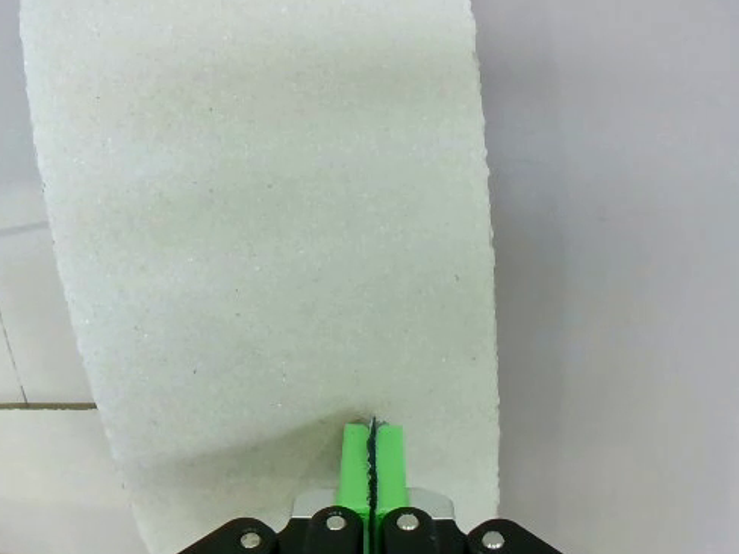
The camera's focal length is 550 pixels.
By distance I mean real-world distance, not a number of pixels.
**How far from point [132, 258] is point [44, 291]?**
0.140 meters.

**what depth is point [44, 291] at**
0.233 meters.

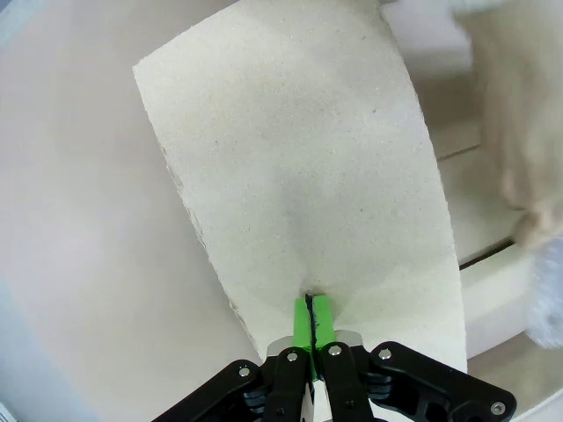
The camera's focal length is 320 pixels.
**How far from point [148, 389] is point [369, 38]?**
0.409 meters.

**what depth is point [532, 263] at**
0.238 meters.

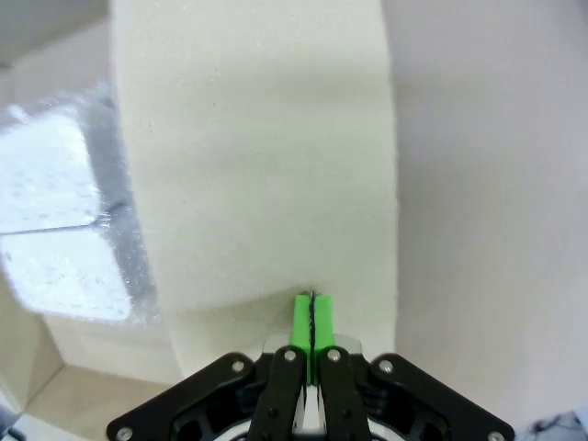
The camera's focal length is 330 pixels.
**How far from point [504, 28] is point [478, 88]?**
0.055 meters.

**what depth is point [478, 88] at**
0.190 meters.

